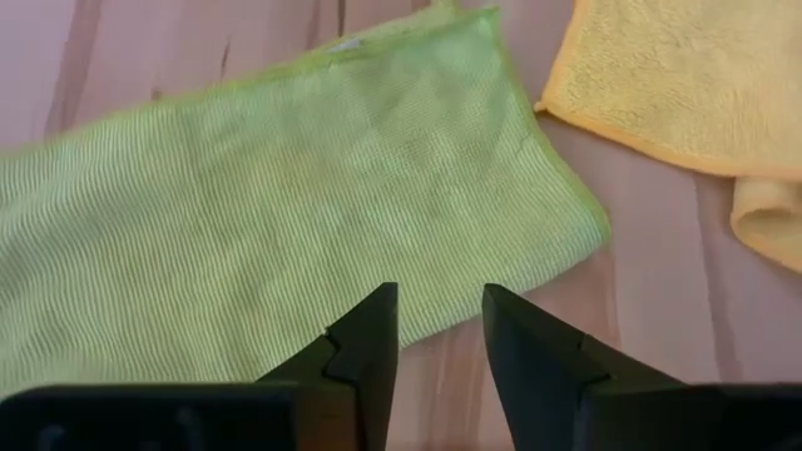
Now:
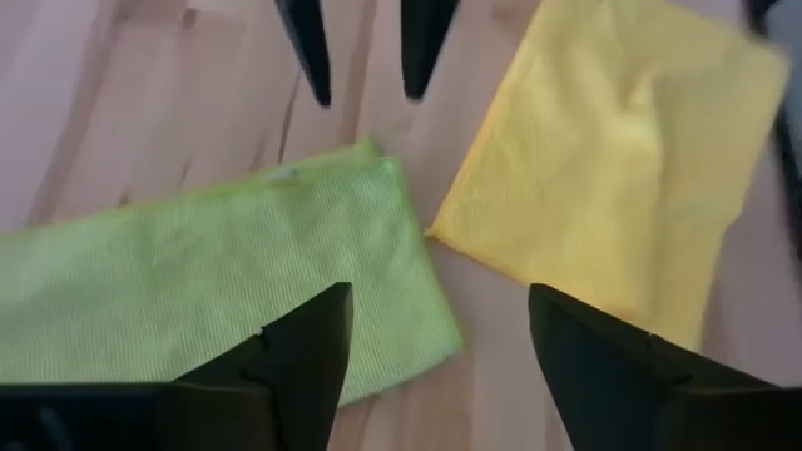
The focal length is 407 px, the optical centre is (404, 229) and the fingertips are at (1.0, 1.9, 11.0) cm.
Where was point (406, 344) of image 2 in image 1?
[538, 239]
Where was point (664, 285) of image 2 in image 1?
out of view
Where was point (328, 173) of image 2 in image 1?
[404, 39]
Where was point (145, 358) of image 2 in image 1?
[211, 280]
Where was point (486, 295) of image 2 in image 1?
[621, 176]
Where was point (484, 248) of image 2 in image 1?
[611, 121]
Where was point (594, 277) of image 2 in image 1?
[770, 143]
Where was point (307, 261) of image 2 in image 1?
[393, 150]
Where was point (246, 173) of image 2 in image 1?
[301, 52]
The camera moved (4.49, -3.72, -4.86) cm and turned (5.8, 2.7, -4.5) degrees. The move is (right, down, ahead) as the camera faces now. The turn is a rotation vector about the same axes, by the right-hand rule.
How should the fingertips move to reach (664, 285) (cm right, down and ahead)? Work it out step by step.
Match in image 1: out of view, so can't triangulate
Depth by eye ≈ 24.5 cm
Right of the camera ≈ 15.8 cm
Down from the camera ≈ 3.4 cm
From the fingertips = (right, down, depth) − fingertips = (15.8, 3.4, 24.5) − (1.0, 1.9, 11.0) = (14.8, 1.5, 13.5) cm
Between the fingers? no
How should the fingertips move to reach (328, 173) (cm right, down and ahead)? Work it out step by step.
Match in image 1: (404, 39)
Lens distortion: small
Corrected for the turn = (404, 39) rotated by (-5.8, -2.7, 4.5) degrees = (398, 87)
Parallax in y = 87 − 173 = -86 px
Pixels from centre = 87 − 229 = -142 px
Depth = (focal length × move down − pixels from centre × move ahead) / parallax = (407 × (-3.72) − (-142) × (-4.86)) / (-86) = (-1514.04 − 690.12) / (-86) = -2204.16 / (-86) = 25.6 cm
Right of the camera = (x − centre x) × depth / focal length = (328 − 404) × 25.6 / 407 = -4.8 cm
Down from the camera = (y − centre y) × depth / focal length = (173 − 229) × 25.6 / 407 = -3.5 cm
From the fingertips = (right, down, depth) − fingertips = (-4.8, -3.5, 25.6) − (1.0, 1.9, 11.0) = (-5.8, -5.4, 14.6) cm
Between the fingers? no
